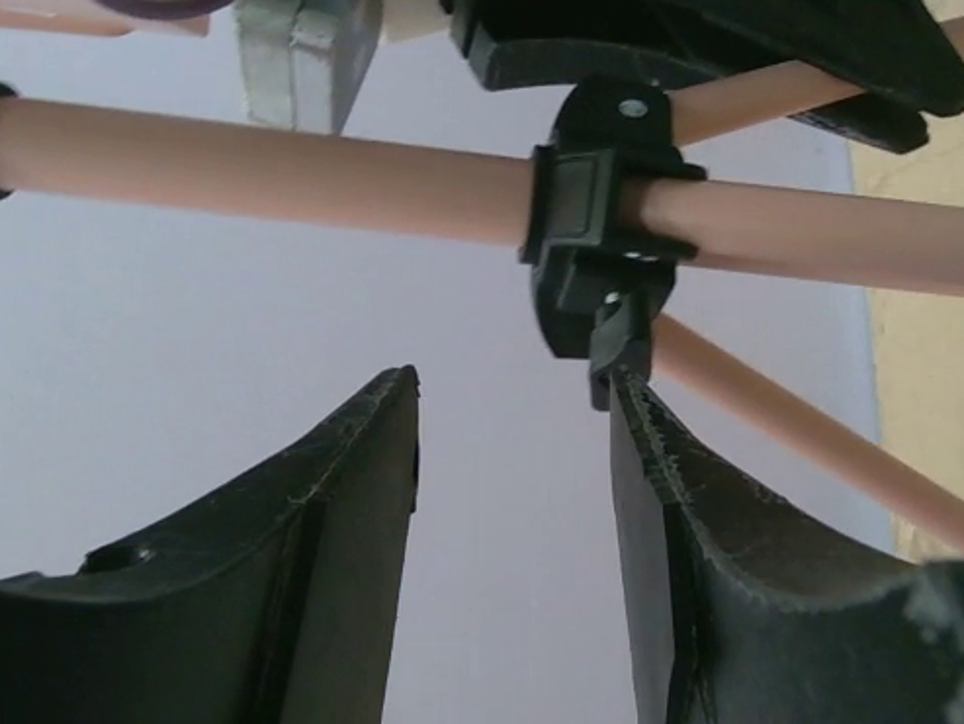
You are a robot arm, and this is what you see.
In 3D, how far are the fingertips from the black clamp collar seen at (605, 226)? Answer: Close to 1.4 inches.
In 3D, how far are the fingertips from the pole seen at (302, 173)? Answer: Close to 2.3 inches.
